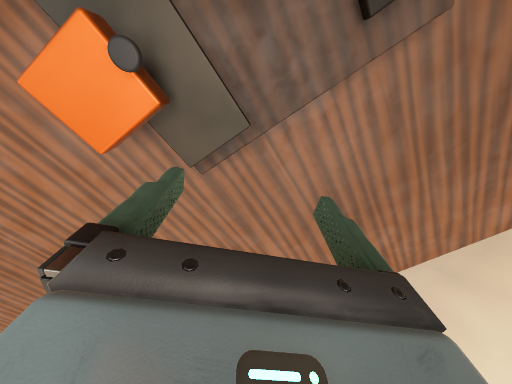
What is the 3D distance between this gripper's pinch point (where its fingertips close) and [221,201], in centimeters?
16.8

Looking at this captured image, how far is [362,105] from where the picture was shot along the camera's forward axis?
247 mm

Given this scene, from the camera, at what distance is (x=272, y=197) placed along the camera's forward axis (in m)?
0.313

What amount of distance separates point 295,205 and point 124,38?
11.23 inches

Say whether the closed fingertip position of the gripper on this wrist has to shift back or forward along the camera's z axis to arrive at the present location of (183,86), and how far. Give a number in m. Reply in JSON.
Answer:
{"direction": "forward", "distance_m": 0.050}

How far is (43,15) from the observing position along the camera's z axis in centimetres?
18.5

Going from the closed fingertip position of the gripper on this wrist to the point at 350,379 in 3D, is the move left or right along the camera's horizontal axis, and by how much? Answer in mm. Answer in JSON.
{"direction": "right", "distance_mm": 22}

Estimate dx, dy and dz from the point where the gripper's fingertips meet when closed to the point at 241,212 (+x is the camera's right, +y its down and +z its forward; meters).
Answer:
(-0.023, 0.035, 0.173)

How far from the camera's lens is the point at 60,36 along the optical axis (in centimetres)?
14.3

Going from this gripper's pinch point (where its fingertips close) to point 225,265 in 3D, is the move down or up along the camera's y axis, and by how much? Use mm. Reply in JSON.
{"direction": "down", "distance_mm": 22}

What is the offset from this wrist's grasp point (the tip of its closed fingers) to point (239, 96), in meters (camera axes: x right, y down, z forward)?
(-0.017, -0.115, 0.069)

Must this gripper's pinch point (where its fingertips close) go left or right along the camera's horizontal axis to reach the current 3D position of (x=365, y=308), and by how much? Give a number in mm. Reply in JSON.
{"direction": "right", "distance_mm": 35}

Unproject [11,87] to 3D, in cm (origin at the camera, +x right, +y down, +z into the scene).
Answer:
(-28.0, -12.0, 21.4)

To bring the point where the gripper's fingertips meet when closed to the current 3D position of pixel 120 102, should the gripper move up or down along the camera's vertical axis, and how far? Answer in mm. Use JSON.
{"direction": "up", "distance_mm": 82}

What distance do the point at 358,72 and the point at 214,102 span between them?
17.8 cm

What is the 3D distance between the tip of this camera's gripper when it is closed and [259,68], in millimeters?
150

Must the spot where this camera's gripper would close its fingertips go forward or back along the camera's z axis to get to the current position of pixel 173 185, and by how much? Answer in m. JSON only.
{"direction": "back", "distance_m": 0.030}

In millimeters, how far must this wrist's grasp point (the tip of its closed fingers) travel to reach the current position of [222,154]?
125

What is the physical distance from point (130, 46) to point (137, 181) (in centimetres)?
19.0

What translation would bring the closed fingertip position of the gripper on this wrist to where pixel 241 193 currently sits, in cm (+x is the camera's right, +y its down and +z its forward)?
(-2.2, 0.2, 15.3)
